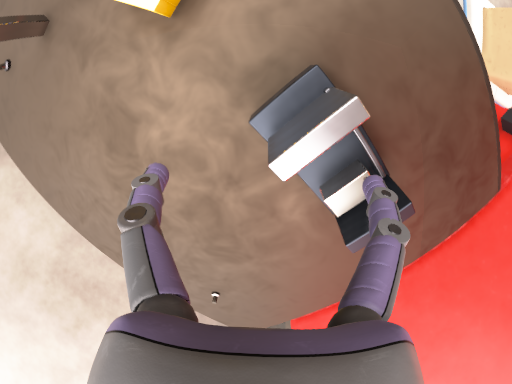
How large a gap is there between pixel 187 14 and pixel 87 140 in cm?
20.5

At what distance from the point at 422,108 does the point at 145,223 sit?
0.280 m

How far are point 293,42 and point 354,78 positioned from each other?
6.9 cm

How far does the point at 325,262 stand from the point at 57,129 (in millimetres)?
469

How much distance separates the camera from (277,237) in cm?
29.2

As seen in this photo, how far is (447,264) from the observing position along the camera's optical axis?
486 mm

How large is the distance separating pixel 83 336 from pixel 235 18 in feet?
3.334

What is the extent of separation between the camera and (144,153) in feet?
0.760

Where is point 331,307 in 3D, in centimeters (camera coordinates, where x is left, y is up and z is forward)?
(-30.5, -46.6, 74.1)

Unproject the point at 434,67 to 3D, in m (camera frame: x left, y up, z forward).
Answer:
(-0.201, 0.140, 0.152)

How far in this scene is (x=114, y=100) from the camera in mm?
195

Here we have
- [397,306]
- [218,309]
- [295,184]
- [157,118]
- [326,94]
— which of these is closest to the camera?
[326,94]

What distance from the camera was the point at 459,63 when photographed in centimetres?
13.9

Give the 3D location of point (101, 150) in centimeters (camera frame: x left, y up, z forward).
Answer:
(20.6, 5.5, 23.0)

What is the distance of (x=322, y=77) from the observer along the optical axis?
15.5 cm

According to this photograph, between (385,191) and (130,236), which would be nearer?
(130,236)

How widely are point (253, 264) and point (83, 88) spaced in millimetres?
353

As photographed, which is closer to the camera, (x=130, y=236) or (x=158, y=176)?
(x=130, y=236)

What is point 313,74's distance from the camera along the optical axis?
155 mm

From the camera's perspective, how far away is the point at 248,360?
0.098 feet

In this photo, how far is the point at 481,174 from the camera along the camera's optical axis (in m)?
0.212

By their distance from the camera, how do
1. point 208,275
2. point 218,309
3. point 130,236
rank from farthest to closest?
point 218,309
point 208,275
point 130,236
